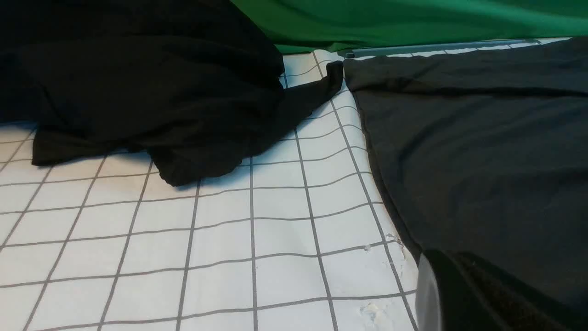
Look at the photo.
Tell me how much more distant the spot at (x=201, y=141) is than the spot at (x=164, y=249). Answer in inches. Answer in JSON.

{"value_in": 1.9}

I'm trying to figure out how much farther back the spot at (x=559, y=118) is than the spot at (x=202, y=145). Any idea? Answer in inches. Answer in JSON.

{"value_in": 2.9}

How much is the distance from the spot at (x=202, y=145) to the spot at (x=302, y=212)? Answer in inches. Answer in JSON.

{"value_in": 4.1}

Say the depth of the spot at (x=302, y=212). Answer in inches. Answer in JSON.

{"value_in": 13.1}

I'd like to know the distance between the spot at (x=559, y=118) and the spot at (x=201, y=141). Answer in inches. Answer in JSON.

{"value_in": 14.1}

